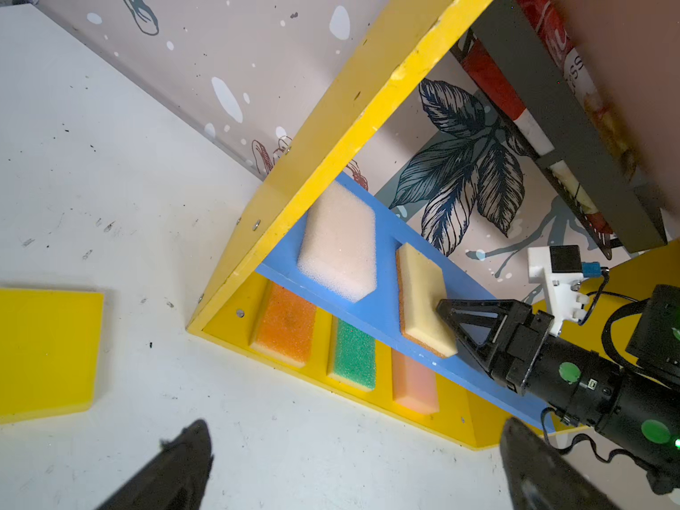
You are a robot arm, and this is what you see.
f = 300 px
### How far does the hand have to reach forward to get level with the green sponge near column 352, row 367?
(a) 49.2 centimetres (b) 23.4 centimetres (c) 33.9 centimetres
b

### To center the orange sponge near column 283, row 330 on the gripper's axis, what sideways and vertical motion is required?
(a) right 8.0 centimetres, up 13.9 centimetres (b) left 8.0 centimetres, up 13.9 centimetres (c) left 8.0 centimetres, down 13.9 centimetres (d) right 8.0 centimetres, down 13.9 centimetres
c

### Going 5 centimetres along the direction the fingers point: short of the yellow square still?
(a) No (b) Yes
b

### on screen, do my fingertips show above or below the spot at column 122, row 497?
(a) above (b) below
a

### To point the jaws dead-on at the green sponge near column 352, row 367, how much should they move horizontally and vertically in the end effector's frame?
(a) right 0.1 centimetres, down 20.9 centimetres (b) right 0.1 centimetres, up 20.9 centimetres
a

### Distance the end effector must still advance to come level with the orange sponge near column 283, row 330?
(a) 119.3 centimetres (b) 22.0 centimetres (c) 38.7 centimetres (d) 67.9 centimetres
b

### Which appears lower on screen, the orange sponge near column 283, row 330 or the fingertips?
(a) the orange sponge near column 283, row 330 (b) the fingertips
b

